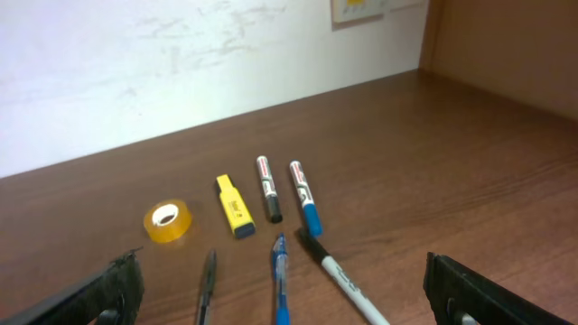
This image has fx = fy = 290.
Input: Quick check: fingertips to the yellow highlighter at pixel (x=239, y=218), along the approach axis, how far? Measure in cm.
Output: The yellow highlighter at pixel (x=239, y=218): 20.9 cm.
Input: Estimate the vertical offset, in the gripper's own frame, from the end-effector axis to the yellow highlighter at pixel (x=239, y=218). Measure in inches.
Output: Go 5.1 in down.
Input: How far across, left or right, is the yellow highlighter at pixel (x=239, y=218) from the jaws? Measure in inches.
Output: 2.2 in to the left.
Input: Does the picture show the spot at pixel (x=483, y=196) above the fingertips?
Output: Yes.
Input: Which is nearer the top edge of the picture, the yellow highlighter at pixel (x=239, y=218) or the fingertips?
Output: The yellow highlighter at pixel (x=239, y=218) is closer to the top edge than the fingertips.
